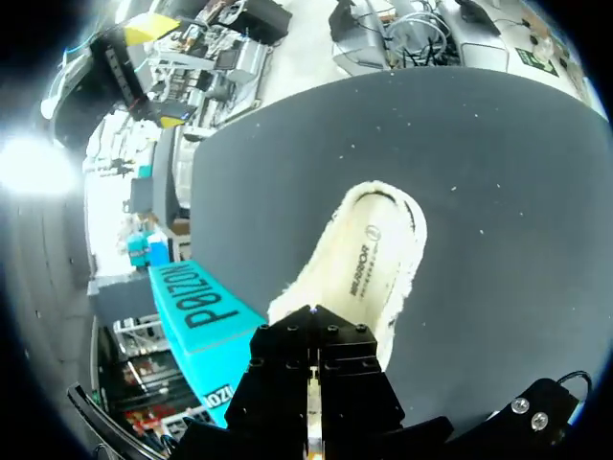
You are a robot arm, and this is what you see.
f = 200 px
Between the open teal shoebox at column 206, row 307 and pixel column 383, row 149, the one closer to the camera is pixel column 383, row 149.
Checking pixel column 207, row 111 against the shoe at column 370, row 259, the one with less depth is the shoe at column 370, row 259.
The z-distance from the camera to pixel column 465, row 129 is 4.8 inches.
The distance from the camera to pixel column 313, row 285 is 6.3 inches.
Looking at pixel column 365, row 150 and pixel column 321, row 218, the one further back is pixel column 321, row 218.
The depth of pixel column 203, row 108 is 85.7 inches.
